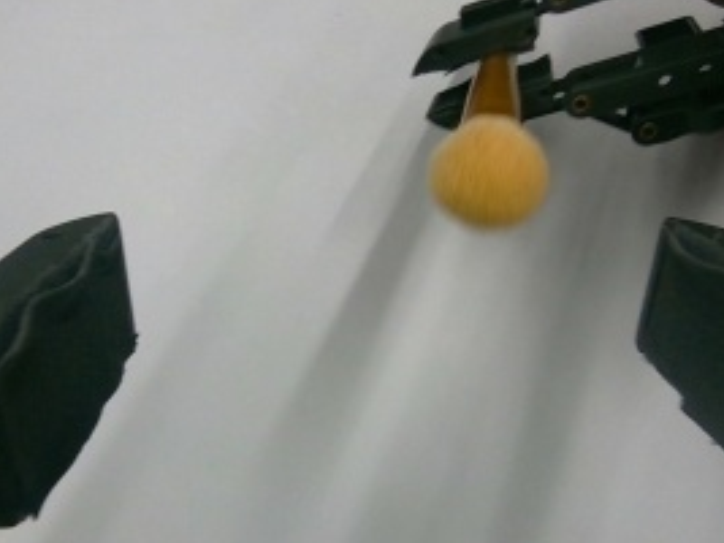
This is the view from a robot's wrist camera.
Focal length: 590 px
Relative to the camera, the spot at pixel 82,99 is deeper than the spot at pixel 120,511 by 4.1 in.
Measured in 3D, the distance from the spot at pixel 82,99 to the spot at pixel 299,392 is 7.7 in.
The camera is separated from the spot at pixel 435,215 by 9.5 in.
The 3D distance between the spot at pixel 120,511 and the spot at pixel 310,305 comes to 3.7 in.
